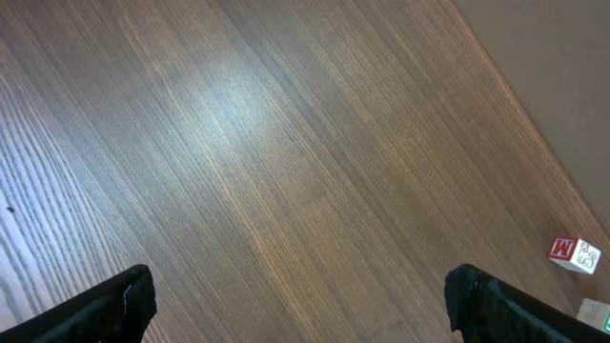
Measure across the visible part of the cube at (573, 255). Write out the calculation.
Actual size ≈ 3.5 cm
Opposite edges: (567, 268), (581, 240)
Apparent size = √((581 - 567)² + (268 - 240)²) = 31 px
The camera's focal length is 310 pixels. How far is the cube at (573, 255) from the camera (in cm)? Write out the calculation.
Distance from the camera = focal length × actual size / apparent size = 310 × 3.5 / 31 = 35.0 cm
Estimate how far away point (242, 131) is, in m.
0.354
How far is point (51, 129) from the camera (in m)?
0.330
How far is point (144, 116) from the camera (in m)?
0.343
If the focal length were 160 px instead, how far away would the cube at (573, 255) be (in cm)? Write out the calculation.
Distance from the camera = focal length × actual size / apparent size = 160 × 3.5 / 31 = 18.1 cm
